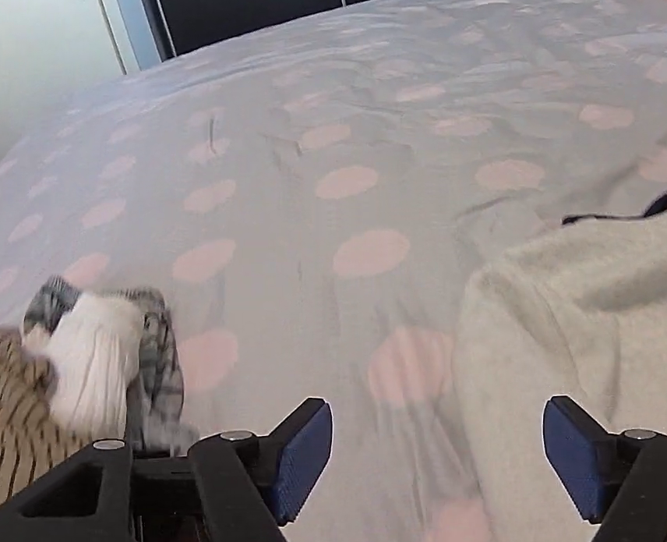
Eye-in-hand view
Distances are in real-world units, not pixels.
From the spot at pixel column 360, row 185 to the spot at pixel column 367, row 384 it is 11.5 in.
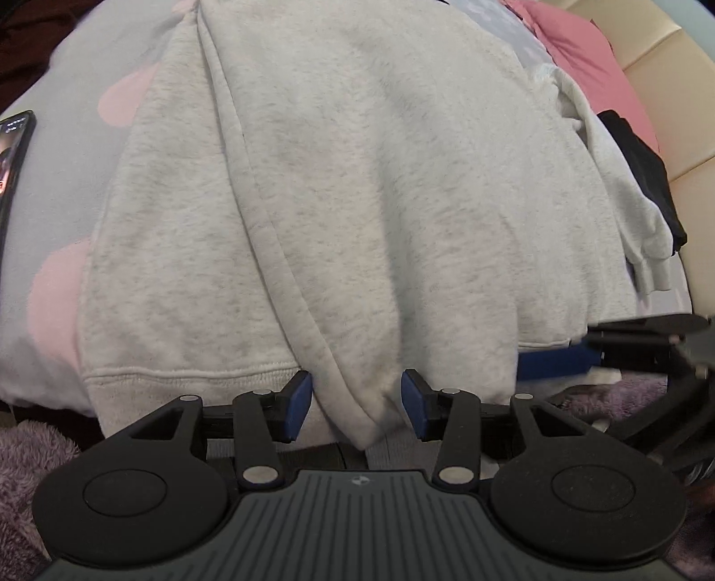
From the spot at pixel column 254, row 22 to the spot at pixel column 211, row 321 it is 9.2 in.
